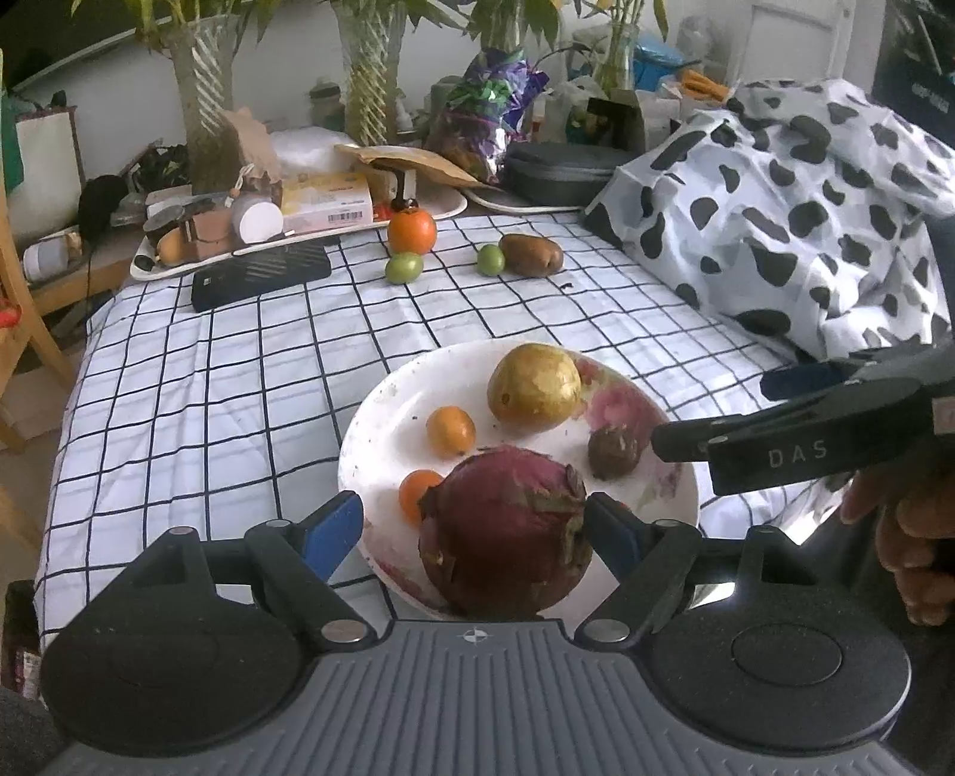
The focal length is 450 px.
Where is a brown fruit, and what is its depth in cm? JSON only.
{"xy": [532, 254], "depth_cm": 41.4}
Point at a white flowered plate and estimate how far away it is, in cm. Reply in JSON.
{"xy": [382, 418], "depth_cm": 26.4}
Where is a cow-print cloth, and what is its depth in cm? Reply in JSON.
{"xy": [776, 197], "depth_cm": 46.5}
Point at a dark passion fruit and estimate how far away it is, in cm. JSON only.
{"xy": [615, 454], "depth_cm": 25.4}
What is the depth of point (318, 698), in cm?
4.4
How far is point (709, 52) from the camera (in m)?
0.921
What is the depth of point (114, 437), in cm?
25.4
